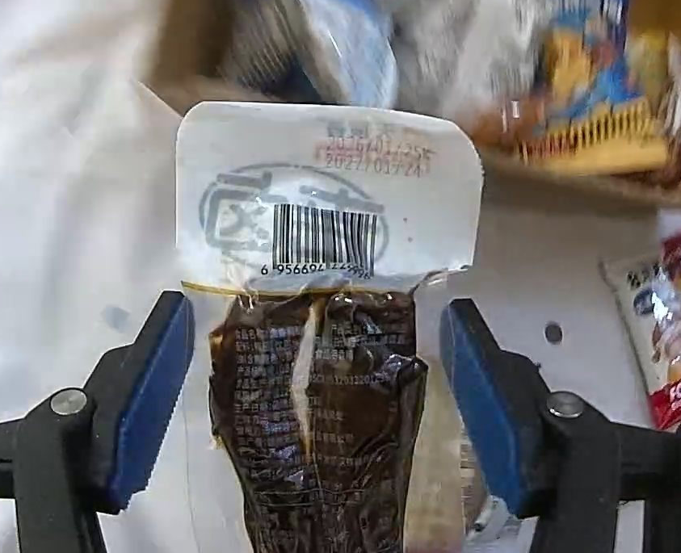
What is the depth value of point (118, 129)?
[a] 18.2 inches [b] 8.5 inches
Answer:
b
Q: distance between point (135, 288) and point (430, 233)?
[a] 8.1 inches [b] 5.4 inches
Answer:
b
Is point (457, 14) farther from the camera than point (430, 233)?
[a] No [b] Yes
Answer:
b
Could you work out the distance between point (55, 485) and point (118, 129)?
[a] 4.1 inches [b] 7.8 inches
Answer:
b
